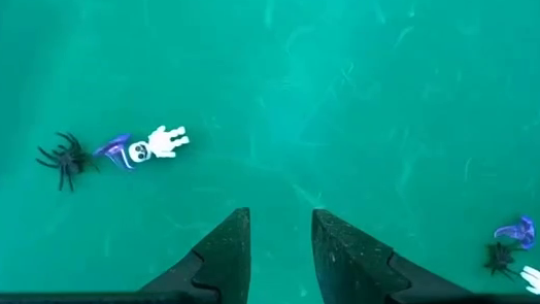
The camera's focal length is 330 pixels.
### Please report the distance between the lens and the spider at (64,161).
19 centimetres

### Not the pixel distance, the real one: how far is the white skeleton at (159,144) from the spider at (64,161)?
6 centimetres

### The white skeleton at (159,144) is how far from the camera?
19 centimetres

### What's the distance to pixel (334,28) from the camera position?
22 centimetres

